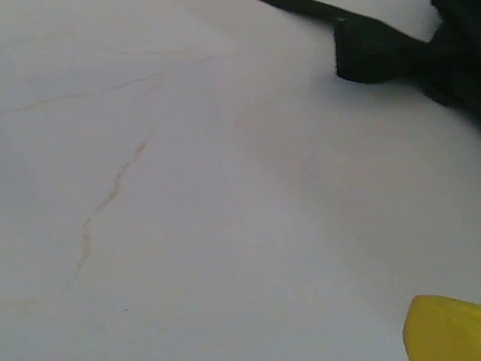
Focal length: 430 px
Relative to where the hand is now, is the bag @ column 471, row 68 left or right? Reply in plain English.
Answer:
Aligning the TCP with the bag @ column 471, row 68 requires a shift to the right.
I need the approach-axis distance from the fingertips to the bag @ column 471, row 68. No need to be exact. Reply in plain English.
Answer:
Along where the gripper points, the separation between its tips and the bag @ column 471, row 68 is 18 cm.
